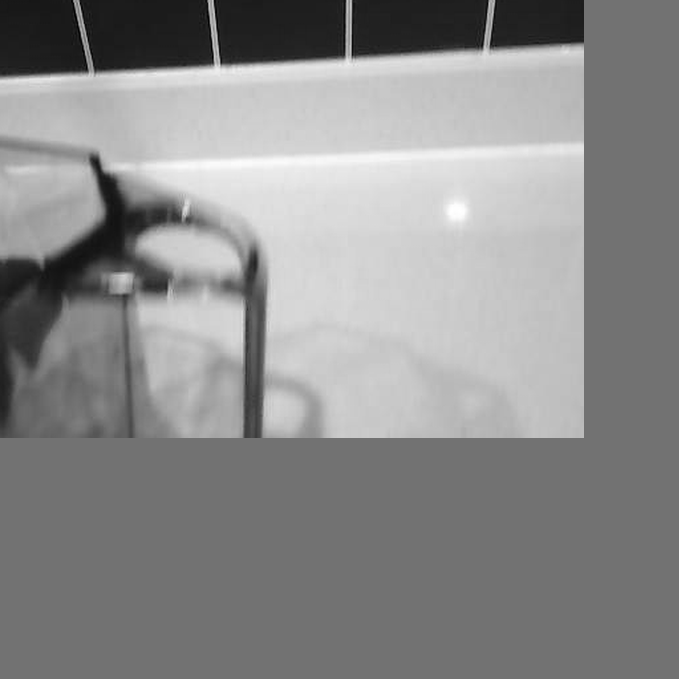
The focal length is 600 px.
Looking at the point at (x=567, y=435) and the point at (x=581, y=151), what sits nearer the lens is the point at (x=567, y=435).
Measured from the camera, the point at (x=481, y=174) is 35.5 cm away.
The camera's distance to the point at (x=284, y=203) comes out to 33.4 cm.
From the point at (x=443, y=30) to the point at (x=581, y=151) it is 11.0 cm.
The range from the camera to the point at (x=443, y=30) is 35.6 cm.
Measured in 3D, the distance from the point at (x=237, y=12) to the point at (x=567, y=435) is 27.2 cm.
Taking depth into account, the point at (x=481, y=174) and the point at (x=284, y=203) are 11.4 cm apart.
